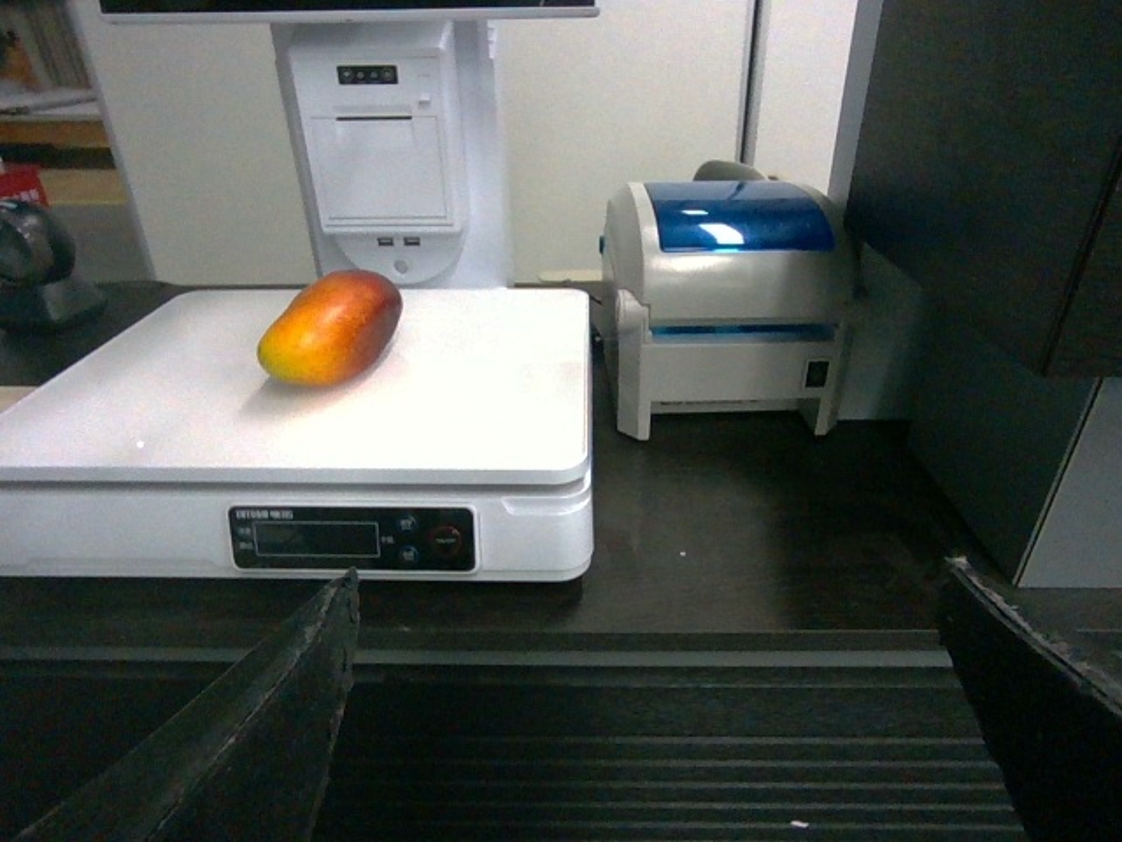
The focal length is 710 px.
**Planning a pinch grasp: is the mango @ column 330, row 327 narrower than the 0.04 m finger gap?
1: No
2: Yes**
1

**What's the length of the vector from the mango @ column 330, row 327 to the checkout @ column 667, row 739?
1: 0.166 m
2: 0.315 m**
2

